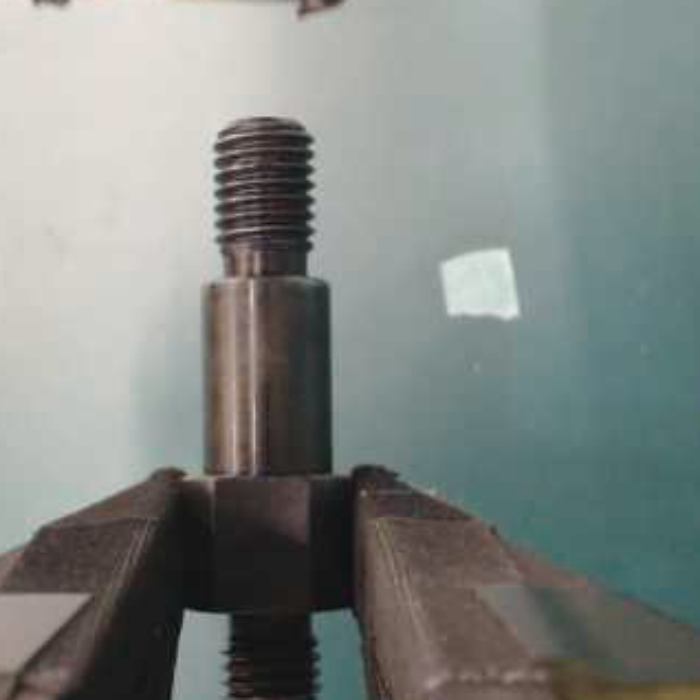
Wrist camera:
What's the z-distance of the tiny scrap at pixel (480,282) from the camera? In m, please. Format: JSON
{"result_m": 0.253}
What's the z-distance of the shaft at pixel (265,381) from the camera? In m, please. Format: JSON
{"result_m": 0.153}
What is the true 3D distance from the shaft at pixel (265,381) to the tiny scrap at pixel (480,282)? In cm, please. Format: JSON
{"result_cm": 10.9}
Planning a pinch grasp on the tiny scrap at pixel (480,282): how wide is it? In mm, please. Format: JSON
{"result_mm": 13}
